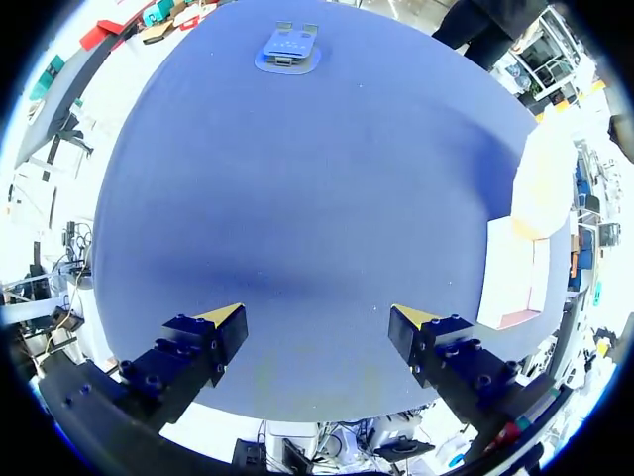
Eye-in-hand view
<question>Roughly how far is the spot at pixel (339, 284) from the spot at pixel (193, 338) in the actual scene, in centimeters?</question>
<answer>It's about 14.1 cm.</answer>
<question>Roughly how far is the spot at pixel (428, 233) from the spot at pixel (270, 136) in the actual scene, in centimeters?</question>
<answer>It's about 19.2 cm.</answer>
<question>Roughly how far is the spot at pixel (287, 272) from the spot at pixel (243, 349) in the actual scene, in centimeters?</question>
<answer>It's about 9.1 cm.</answer>
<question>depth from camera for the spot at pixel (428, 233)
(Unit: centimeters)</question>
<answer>Its depth is about 20.4 cm.</answer>
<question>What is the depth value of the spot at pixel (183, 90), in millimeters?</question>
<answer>The spot at pixel (183, 90) sits about 177 mm away.</answer>
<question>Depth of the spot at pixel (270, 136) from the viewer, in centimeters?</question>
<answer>Around 18.8 cm.</answer>
